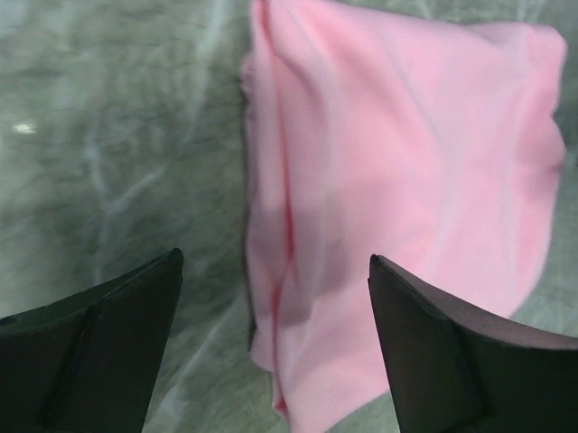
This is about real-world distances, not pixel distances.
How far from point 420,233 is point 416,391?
109 millimetres

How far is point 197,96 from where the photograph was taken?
0.147 metres

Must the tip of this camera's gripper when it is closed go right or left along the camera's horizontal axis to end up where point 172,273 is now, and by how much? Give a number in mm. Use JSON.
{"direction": "left", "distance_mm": 40}

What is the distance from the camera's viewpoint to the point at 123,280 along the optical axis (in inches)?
4.27

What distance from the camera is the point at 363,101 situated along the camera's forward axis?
153 millimetres

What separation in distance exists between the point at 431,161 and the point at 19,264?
186mm

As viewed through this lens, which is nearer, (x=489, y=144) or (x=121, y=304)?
(x=121, y=304)

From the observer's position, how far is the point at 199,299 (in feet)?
0.530

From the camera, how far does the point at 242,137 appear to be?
0.161m

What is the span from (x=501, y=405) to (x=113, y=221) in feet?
0.440

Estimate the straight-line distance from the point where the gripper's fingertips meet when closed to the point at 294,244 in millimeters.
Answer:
12

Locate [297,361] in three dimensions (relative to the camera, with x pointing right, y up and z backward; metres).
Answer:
(0.005, -0.069, -0.170)

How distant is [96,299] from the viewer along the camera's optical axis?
9.2cm

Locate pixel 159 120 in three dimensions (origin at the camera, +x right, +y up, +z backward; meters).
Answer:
(-0.051, 0.039, -0.141)

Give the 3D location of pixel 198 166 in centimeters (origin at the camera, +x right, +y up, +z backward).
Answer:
(-3.8, 2.3, -15.2)

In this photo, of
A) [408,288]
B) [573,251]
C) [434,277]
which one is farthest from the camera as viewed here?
[573,251]

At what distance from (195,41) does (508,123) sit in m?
0.207

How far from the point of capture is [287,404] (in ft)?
0.567

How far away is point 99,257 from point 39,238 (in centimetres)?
2.1

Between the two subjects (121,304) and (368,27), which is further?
(368,27)

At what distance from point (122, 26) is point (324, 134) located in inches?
3.36

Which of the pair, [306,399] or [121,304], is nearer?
[121,304]

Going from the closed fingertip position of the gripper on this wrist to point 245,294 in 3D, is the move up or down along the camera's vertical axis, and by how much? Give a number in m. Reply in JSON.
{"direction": "down", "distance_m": 0.020}

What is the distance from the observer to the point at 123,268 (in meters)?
0.142

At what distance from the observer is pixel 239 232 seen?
16.7 cm

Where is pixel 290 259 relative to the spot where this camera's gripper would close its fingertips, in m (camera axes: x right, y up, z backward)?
(0.007, 0.000, -0.008)

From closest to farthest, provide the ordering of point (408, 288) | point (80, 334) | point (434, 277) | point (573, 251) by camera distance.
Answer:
point (80, 334), point (408, 288), point (434, 277), point (573, 251)
